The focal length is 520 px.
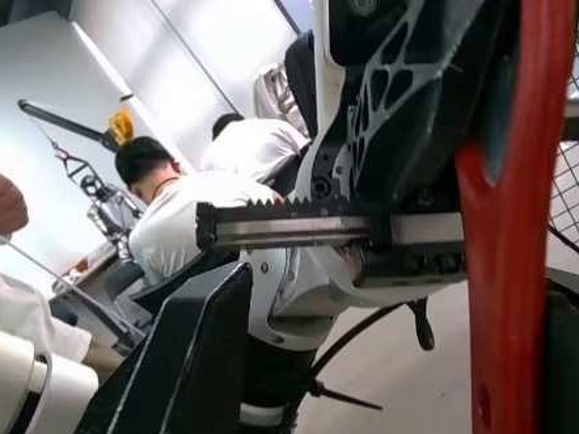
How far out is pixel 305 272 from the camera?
228 mm

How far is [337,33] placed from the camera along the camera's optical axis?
0.538 ft

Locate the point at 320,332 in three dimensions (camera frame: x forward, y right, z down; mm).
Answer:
(274, 16, 61)

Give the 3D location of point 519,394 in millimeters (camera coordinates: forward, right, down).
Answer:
(68, 31, 24)

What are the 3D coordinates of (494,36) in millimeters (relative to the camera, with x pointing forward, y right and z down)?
(63, 25, -22)

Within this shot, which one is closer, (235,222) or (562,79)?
(562,79)

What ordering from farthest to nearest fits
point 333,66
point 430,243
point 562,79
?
1. point 333,66
2. point 430,243
3. point 562,79

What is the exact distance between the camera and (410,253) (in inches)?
4.32

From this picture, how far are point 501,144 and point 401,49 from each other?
25 mm

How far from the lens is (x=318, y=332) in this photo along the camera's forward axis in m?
0.27

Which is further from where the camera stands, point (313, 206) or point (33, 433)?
point (33, 433)

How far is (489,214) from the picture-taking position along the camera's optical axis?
0.219 ft

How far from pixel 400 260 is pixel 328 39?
86 mm

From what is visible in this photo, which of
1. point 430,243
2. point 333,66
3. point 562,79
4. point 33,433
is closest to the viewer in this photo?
point 562,79

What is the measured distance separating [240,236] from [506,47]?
0.07 meters

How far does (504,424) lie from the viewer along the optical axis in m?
0.07

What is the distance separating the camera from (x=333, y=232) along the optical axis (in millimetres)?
112

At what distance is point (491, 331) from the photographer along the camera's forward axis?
2.75 inches

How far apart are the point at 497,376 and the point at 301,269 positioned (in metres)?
0.16

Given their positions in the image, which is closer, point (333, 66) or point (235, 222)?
point (235, 222)

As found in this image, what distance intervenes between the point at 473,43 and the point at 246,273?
0.06 m

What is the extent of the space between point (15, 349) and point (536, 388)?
272 millimetres

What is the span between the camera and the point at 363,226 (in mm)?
111
